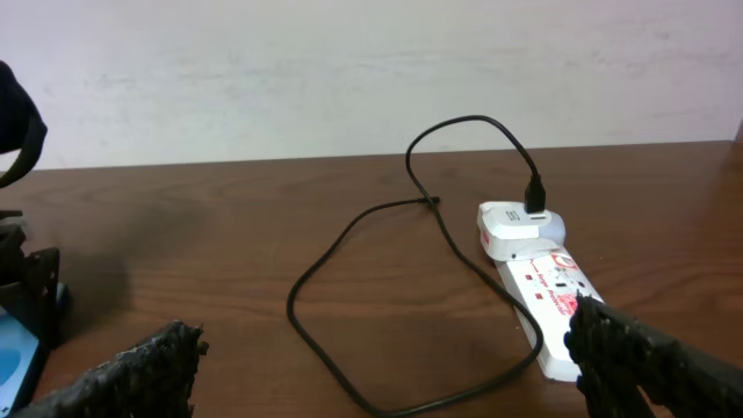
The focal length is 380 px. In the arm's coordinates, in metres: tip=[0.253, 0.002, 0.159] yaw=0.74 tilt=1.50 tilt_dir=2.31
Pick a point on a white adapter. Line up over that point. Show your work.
White adapter: at (523, 237)
Spot straight below the gripper: below the picture
Offset right in the picture: about 0.129 m
Offset up in the picture: about 0.206 m
Picture right, in the arm's axes = (cos(yaw), sin(yaw)) = (cos(0.74), sin(0.74)) = (0.738, 0.674)
Picture up, in the arm's axes = (-sin(yaw), cos(yaw)) = (-0.674, 0.738)
Move = offset right * picture right + offset up * picture up = 0.129 * (0.738, 0.674) + 0.206 * (-0.674, 0.738) = (-0.044, 0.239) m
Target = tip + move = (0.253, 0.002) + (-0.044, 0.239) = (0.209, 0.241) m
Distance to move = sqrt((-0.044)^2 + 0.239^2) = 0.243 m
Lined up before the move (within 0.02 m)? 0.243 >= 0.02, so no
